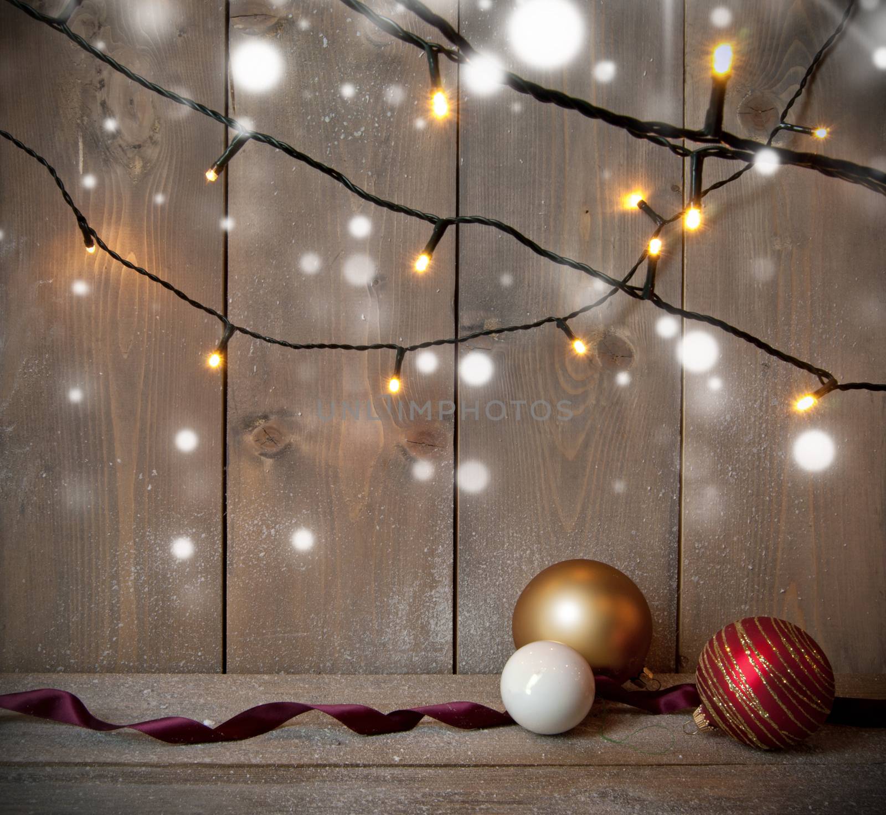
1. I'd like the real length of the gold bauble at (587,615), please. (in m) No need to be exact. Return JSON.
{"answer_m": 0.07}
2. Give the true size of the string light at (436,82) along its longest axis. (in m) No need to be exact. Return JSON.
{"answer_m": 0.03}
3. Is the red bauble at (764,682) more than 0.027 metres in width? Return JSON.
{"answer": true}
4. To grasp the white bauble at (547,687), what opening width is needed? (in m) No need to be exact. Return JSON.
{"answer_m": 0.04}
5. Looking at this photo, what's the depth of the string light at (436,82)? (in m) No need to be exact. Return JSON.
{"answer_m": 0.35}
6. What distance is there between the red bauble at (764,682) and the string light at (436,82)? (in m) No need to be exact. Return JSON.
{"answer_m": 0.29}
